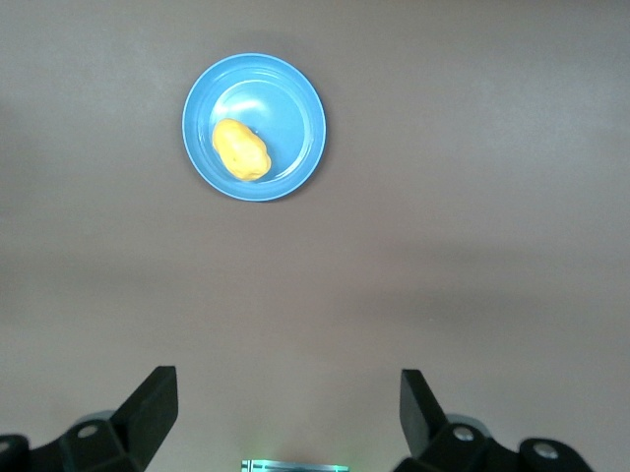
Question: If the arm's fingers were set just wide enough for the potato, would they be too narrow for the plate at pixel <290, 118>?
Answer: Yes

Question: If held right in front of the wrist camera, which would block more of the view, the potato or the plate at pixel <290, 118>?
Answer: The plate

